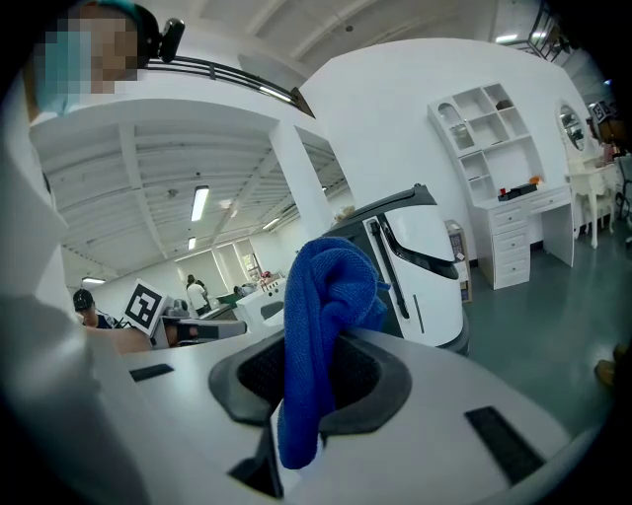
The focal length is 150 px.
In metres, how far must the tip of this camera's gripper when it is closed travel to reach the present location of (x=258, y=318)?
3.50

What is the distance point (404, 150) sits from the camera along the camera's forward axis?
143.3cm

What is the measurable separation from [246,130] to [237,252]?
414.9cm

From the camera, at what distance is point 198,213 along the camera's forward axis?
228.8 cm

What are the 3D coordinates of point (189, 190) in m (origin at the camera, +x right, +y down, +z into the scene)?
(-2.105, -1.011, 2.008)

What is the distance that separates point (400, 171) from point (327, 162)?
2103 mm

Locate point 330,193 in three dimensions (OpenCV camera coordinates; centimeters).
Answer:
(57.6, -189.1, 479.6)

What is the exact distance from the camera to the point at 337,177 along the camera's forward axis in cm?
417.0

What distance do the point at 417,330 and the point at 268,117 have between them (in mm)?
2144

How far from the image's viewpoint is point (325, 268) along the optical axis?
0.09 m

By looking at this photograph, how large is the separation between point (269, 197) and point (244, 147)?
206.8cm

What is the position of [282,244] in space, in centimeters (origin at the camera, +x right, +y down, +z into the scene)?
(-106.2, -21.5, 518.6)

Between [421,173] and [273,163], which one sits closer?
[421,173]

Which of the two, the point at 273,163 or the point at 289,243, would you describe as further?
the point at 289,243

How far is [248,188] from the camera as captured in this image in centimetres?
275.4

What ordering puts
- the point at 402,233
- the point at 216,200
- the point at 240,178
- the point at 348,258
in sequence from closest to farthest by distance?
1. the point at 348,258
2. the point at 402,233
3. the point at 240,178
4. the point at 216,200

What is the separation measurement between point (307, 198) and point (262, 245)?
413.7 centimetres

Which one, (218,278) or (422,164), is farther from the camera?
(218,278)

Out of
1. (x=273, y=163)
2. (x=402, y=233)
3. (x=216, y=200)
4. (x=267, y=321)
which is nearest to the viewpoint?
(x=402, y=233)

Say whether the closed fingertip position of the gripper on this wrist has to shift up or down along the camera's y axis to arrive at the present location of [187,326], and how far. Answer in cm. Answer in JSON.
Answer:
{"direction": "down", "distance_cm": 5.7}

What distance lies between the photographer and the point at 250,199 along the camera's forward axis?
11.384ft

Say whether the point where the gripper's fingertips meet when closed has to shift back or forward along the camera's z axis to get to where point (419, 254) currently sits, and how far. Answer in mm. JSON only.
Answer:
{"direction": "forward", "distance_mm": 491}

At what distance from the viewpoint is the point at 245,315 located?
10.079 ft

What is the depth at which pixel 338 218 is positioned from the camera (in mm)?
980

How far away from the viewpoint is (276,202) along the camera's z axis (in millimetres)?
4371

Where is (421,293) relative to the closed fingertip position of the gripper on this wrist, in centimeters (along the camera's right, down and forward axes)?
(52.4, 15.4, 50.2)

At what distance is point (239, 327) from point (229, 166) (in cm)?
264.7
